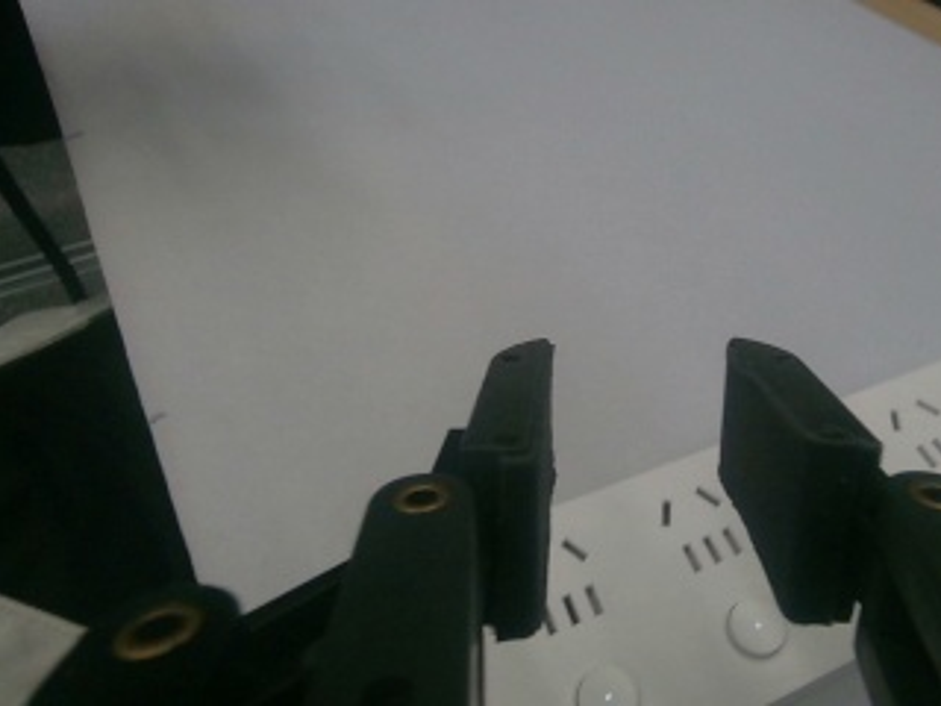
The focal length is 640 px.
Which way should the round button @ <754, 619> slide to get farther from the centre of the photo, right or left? Right.
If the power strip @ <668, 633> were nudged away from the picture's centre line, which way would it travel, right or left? Right.
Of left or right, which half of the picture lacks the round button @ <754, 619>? Left.
